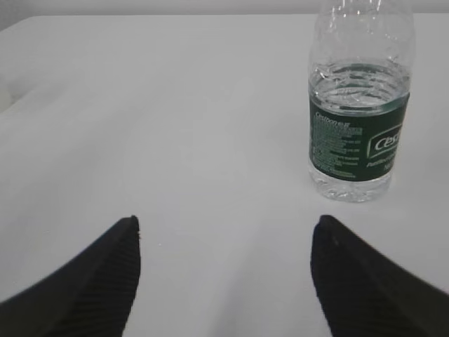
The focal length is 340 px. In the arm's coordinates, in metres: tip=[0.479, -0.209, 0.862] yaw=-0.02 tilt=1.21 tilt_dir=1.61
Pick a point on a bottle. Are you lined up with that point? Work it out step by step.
Bottle: pixel (358, 120)
Where the gripper would land if it went straight down: (249, 332)
Error right in the picture ≈ 0.078 m
Error up in the picture ≈ 0.090 m
Picture right, in the arm's axes = (cos(yaw), sin(yaw)) = (cos(-0.02), sin(-0.02)) = (1.000, -0.020)
Picture up, in the arm's axes = (-sin(yaw), cos(yaw)) = (0.020, 1.000)
Move = error right × picture right + error up × picture up = 0.078 × (1.000, -0.020) + 0.090 × (0.020, 1.000) = (0.080, 0.088) m
Goal = tip + move = (0.479, -0.209) + (0.080, 0.088) = (0.559, -0.121) m
Distance to move = √(0.080² + 0.088²) = 0.119 m
Lined up (within 0.02 m)? 0.119 ≥ 0.02, so no
